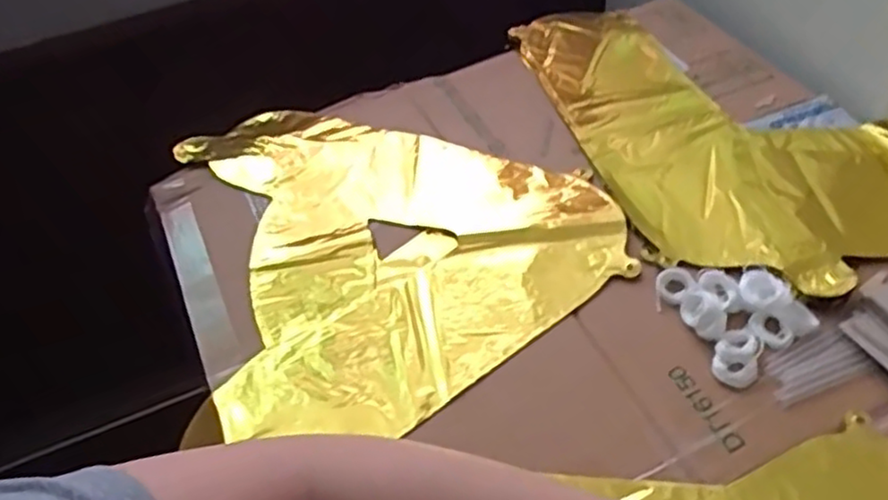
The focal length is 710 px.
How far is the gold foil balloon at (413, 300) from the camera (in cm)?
56.7
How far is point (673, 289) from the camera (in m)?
0.492
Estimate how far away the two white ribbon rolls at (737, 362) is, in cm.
46.2
